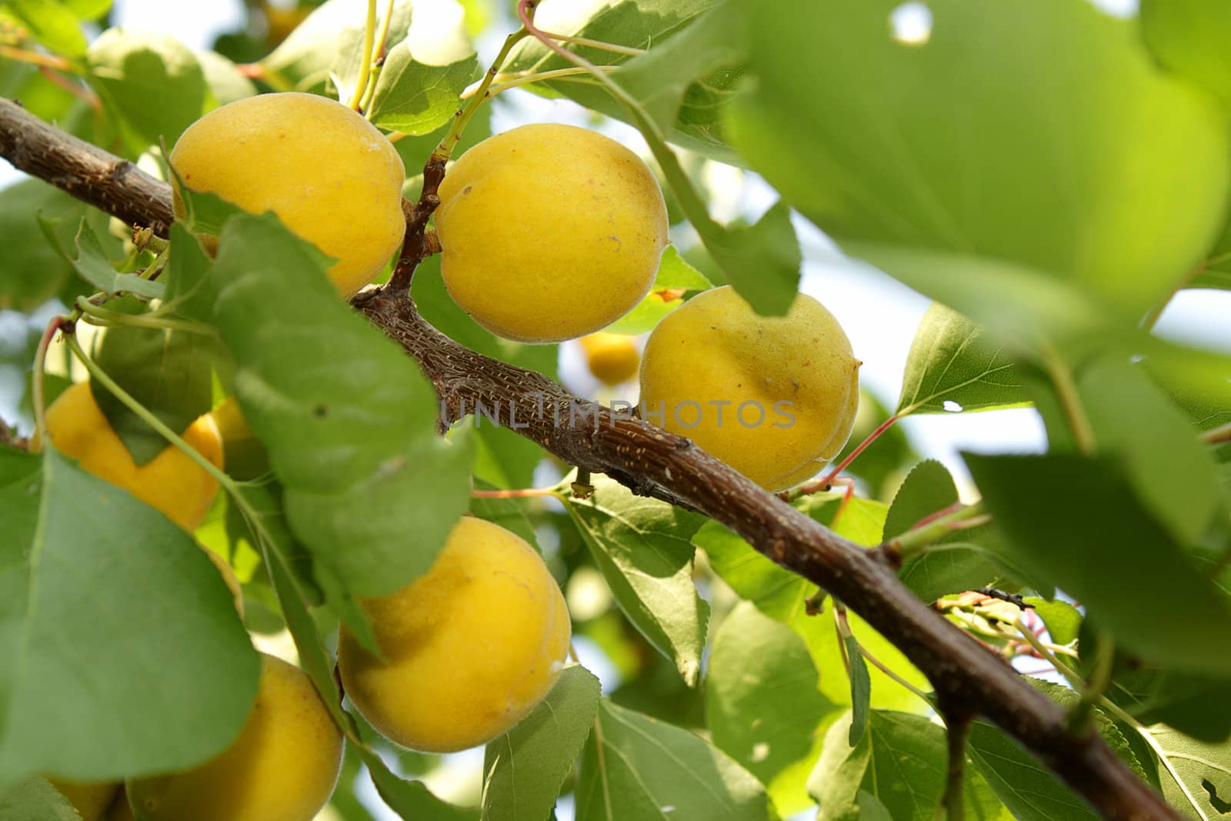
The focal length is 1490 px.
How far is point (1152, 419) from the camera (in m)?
0.224
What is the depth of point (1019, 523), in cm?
22.5
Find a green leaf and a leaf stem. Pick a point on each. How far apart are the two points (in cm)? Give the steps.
Green leaf: pixel (336, 415), depth ≈ 24.6 cm
Leaf stem: pixel (1069, 399), depth ≈ 23.1 cm
Gap across the image ≈ 11.7 cm
Depth gap = 24.6 - 23.1 = 1.5 cm
Straight-line distance = √(gap across the image² + depth gap²) = √(11.7² + 1.5²) = 11.8 cm
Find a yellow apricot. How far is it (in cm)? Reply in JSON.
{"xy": [461, 644], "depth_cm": 29.8}
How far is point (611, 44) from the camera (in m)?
0.354
